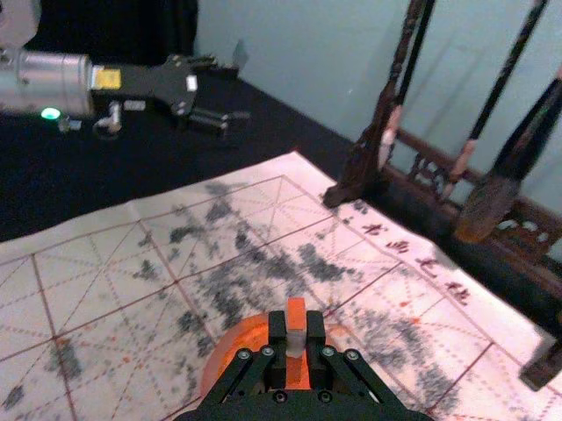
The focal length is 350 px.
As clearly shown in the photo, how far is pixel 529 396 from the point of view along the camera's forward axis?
259 mm

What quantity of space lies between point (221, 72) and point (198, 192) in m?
0.142

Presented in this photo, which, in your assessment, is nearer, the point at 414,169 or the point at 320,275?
the point at 320,275

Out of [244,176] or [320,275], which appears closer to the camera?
[320,275]

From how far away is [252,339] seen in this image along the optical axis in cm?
26.1

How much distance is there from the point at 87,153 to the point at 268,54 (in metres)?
0.397

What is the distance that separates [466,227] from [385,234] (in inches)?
4.00

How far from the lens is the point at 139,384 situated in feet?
0.788

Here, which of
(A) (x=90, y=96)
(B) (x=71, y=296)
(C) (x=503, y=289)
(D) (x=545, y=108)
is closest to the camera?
(D) (x=545, y=108)

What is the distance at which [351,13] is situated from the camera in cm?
50.7

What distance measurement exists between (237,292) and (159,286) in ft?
0.229

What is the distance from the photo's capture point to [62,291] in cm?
29.3

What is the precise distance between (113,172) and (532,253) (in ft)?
1.497

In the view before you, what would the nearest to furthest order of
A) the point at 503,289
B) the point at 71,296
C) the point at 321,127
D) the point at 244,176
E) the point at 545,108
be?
the point at 545,108
the point at 71,296
the point at 503,289
the point at 244,176
the point at 321,127

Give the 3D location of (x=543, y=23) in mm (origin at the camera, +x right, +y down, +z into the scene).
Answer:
(260, -184, 337)

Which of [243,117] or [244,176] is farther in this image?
[244,176]

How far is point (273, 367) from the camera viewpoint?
13.3cm

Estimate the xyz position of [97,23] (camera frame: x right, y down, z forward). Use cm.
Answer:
(-42.4, -44.0, 80.2)

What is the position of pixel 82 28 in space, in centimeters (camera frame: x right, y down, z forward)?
(-45.3, -42.2, 79.2)

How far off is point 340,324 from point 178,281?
0.147 meters

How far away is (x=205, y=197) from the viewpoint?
417 millimetres

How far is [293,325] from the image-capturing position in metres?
0.146

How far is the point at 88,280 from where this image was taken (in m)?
0.304
